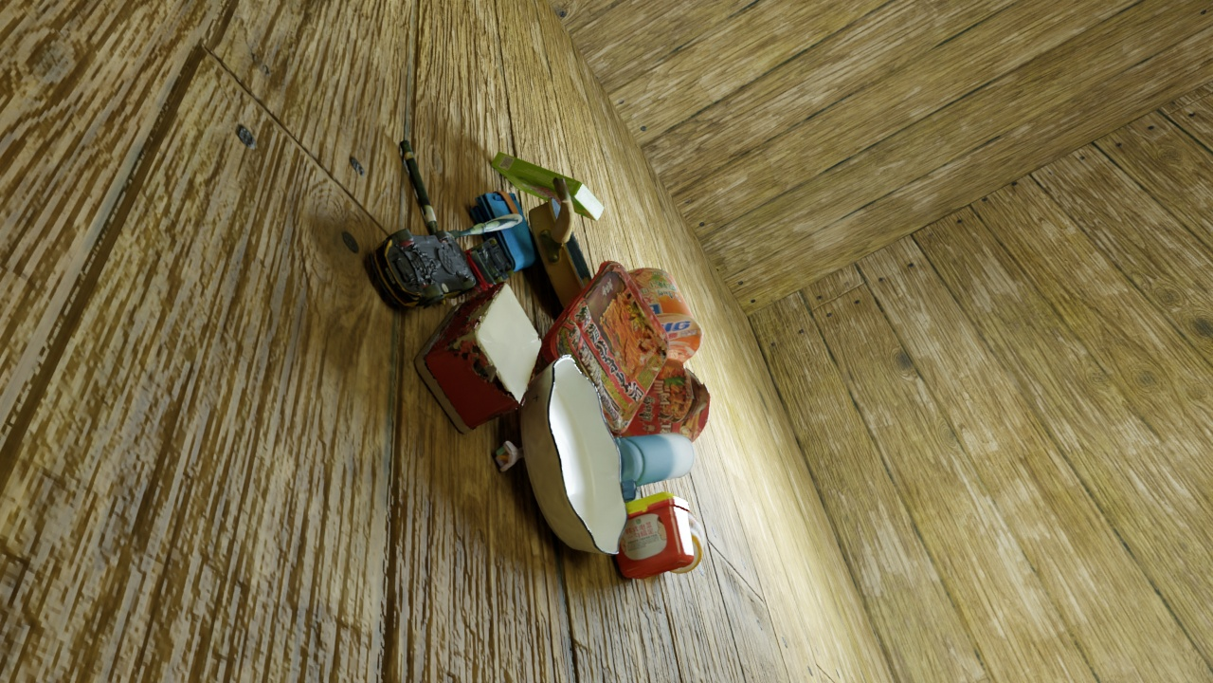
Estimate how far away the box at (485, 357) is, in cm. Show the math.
Edge pixels: (429, 391), (534, 327)
True size ≈ 11.7 cm
Size in pixels = √((534 - 429)² + (391 - 327)²) = 123 px
Focal length ≈ 870 px
Depth = focal length × true size / size in pixels = 870 × 11.7 / 123 = 82.8 cm
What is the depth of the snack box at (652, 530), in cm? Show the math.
Edge pixels: (657, 493), (656, 575)
True size ≈ 9.3 cm
Size in pixels = √((657 - 656)² + (575 - 493)²) = 82 px
Depth = focal length × true size / size in pixels = 870 × 9.3 / 82 = 98.7 cm
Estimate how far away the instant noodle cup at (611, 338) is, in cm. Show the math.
Edge pixels: (569, 303), (650, 388)
True size ≈ 14.9 cm
Size in pixels = √((650 - 569)² + (388 - 303)²) = 117 px
Depth = focal length × true size / size in pixels = 870 × 14.9 / 117 = 110.8 cm
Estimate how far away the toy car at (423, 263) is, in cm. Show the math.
Edge pixels: (381, 288), (463, 249)
True size ≈ 8.5 cm
Size in pixels = √((463 - 381)² + (288 - 249)²) = 91 px
Depth = focal length × true size / size in pixels = 870 × 8.5 / 91 = 81.3 cm
